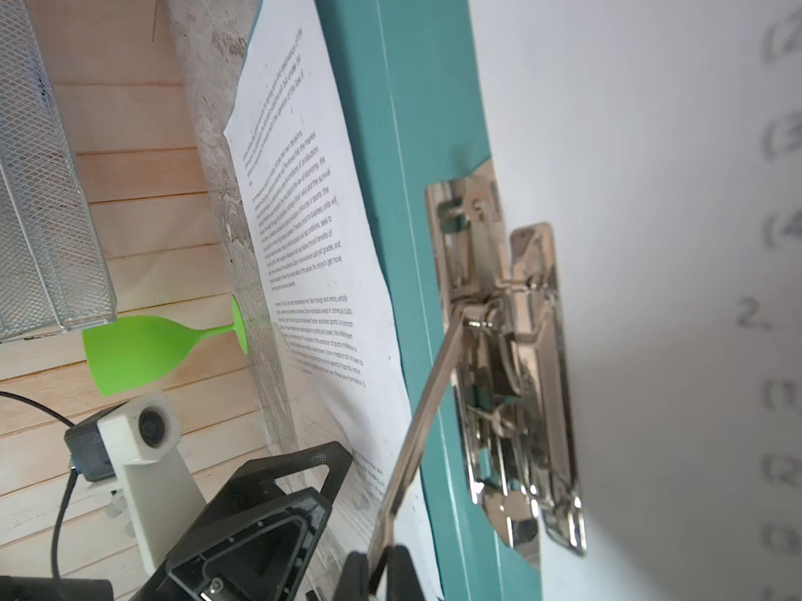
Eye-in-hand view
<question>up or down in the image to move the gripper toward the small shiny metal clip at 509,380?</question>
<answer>up</answer>
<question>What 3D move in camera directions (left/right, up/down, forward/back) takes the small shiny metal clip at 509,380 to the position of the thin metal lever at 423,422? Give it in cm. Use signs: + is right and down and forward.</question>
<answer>(-1.9, 1.0, 0.4)</answer>
